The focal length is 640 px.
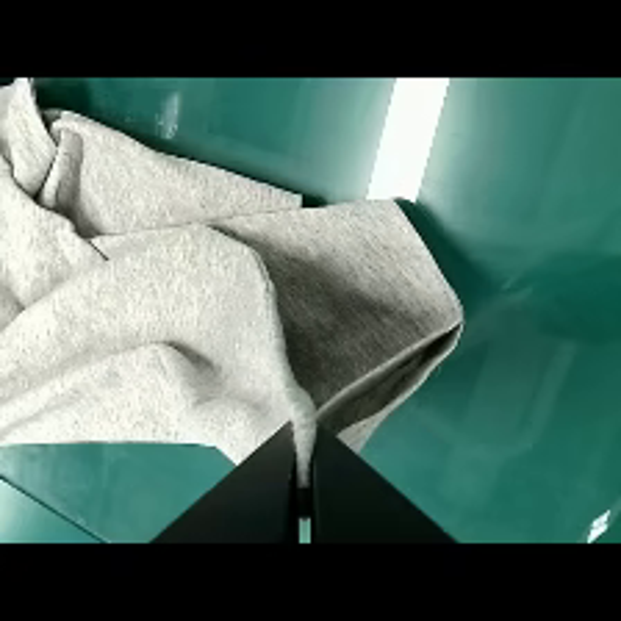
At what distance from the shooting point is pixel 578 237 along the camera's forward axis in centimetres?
23.1

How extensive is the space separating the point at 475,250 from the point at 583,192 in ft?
0.138

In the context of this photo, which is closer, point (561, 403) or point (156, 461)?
point (561, 403)

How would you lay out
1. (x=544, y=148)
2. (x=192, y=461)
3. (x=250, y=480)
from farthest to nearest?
(x=192, y=461) → (x=544, y=148) → (x=250, y=480)

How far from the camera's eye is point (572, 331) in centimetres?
24.0

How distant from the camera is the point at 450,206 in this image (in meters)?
0.250

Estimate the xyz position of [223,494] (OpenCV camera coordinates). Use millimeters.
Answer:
(-9, 29, 122)

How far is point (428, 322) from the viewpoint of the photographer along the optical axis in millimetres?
255

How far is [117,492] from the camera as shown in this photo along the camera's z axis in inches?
15.21

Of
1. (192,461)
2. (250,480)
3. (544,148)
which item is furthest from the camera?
(192,461)

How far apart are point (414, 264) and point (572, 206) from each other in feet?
0.196

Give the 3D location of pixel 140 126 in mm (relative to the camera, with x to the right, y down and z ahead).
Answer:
(-63, -107, 311)

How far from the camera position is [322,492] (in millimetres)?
124

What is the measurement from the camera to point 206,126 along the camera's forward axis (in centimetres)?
29.3

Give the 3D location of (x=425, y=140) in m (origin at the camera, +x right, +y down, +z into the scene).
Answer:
(0.061, -0.080, 0.249)

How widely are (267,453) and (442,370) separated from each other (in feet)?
0.479

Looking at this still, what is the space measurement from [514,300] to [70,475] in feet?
0.951

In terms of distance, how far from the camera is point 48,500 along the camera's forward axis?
422 mm

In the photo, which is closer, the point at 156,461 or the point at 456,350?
the point at 456,350

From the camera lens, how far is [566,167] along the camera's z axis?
0.228 metres

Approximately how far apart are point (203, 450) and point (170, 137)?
0.161 meters

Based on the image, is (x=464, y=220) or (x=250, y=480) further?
(x=464, y=220)

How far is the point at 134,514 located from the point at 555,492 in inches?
9.38
